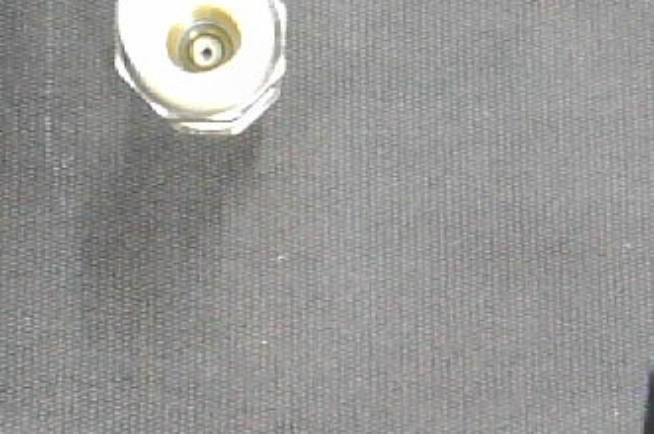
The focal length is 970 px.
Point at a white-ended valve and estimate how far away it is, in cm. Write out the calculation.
Location: (202, 22)
Endpoints: (120, 0), (285, 30)
Size in the image = √((285 − 120)² + (30 − 0)²) = 168 px
Physical size ≈ 3.8 cm
Distance = focal length × physical size ÷ size in the image = 970 × 3.8 ÷ 168 = 21.9 cm
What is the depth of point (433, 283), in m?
0.302
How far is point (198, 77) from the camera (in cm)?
21.9
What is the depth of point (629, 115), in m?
0.310
